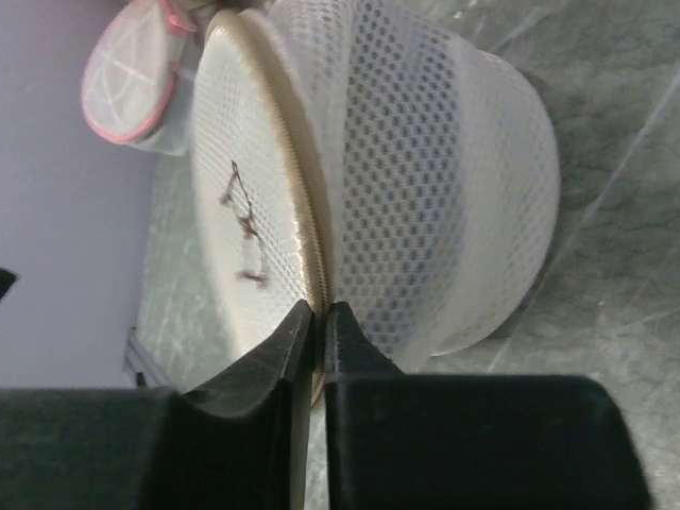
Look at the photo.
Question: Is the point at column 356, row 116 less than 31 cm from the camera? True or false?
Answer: true

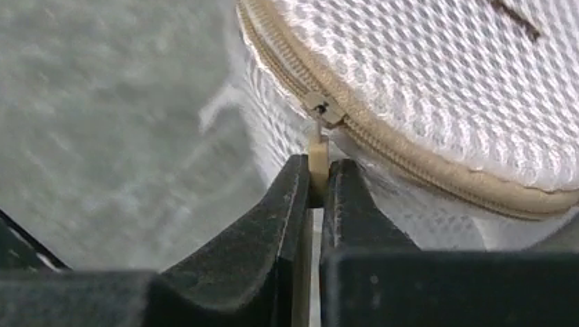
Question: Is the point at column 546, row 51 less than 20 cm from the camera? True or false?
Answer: true

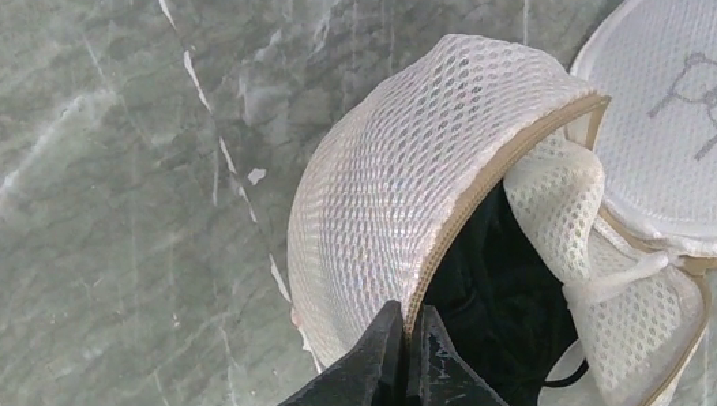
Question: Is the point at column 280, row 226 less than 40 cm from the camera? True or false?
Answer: true

